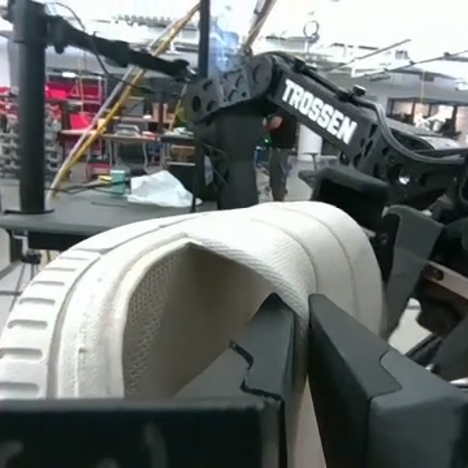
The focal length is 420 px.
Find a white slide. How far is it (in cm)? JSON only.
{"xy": [133, 310], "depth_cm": 9.3}
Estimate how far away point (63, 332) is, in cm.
8.6
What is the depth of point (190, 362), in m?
0.119
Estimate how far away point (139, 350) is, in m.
0.097
